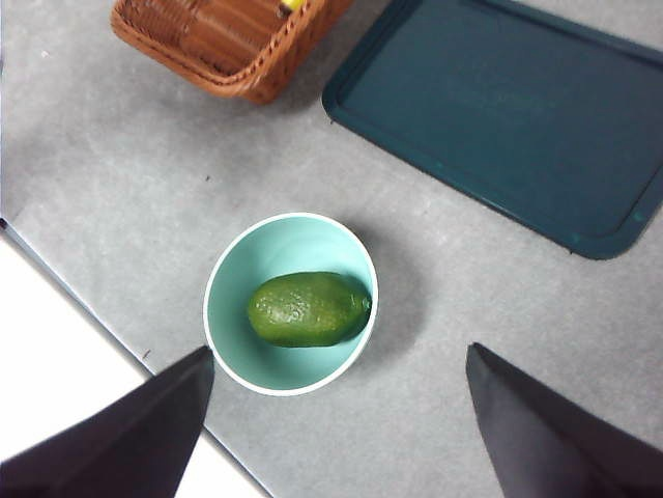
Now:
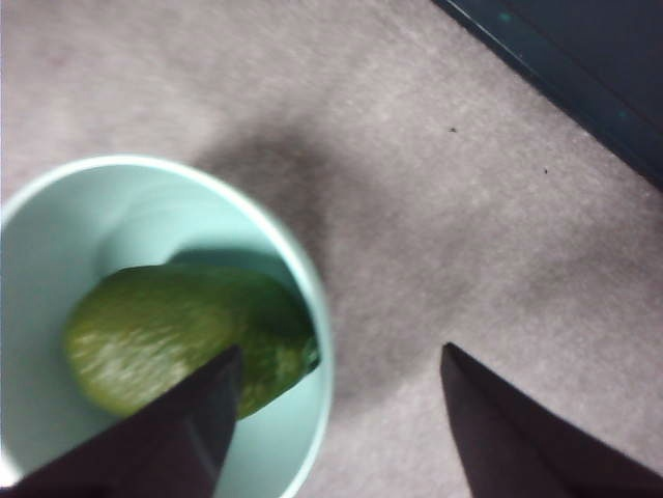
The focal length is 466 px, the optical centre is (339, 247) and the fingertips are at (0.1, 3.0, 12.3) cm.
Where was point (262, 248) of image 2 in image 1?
[339, 271]
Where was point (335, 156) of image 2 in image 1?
[372, 229]
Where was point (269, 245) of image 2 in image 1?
[344, 269]
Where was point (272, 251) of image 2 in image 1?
[344, 271]
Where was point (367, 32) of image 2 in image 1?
[382, 179]
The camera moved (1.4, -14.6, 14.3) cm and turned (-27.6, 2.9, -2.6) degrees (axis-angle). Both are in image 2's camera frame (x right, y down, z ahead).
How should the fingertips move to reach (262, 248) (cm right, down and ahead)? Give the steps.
Same point in image 1: (339, 271)
Lens distortion: small
Corrected for the turn = (339, 271) rotated by (27.6, -2.9, 2.6) degrees = (318, 32)
Disparity in y = 32 − 248 = -216 px
Pixels from centre = 32 − 247 = -215 px
Depth = (focal length × move down − pixels from centre × move ahead) ÷ disparity = (466 × (-14.6) − (-215) × 14.3) ÷ (-216) = (-6803.6 − (-3074.5)) ÷ (-216) = -3729.1 ÷ (-216) = 17.3 cm
Right of the camera = (x − centre x) × depth ÷ focal length = (262 − 339) × 17.3 ÷ 466 = -2.9 cm
Down from the camera = (y − centre y) × depth ÷ focal length = (248 − 247) × 17.3 ÷ 466 = 0.0 cm
Offset = (right, down, depth) − fingertips = (-2.9, 0.0, 17.3) − (0.1, 3.0, 12.3) = (-3.0, -3.0, 5.0) cm
Between the fingers? no
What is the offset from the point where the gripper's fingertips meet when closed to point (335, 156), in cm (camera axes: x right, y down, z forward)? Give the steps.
Same point in image 1: (372, 229)
Lens distortion: small
Corrected for the turn = (372, 229) rotated by (27.6, -2.9, 2.6) degrees = (358, -18)
Disparity in y = -18 − 156 = -174 px
Pixels from centre = -18 − 247 = -265 px
Depth = (focal length × move down − pixels from centre × move ahead) ÷ disparity = (466 × (-14.6) − (-265) × 14.3) ÷ (-174) = (-6803.6 − (-3789.5)) ÷ (-174) = -3014.1 ÷ (-174) = 17.3 cm
Right of the camera = (x − centre x) × depth ÷ focal length = (335 − 339) × 17.3 ÷ 466 = -0.1 cm
Down from the camera = (y − centre y) × depth ÷ focal length = (156 − 247) × 17.3 ÷ 466 = -3.4 cm
Offset = (right, down, depth) − fingertips = (-0.1, -3.4, 17.3) − (0.1, 3.0, 12.3) = (-0.2, -6.4, 5.0) cm
Between the fingers? no
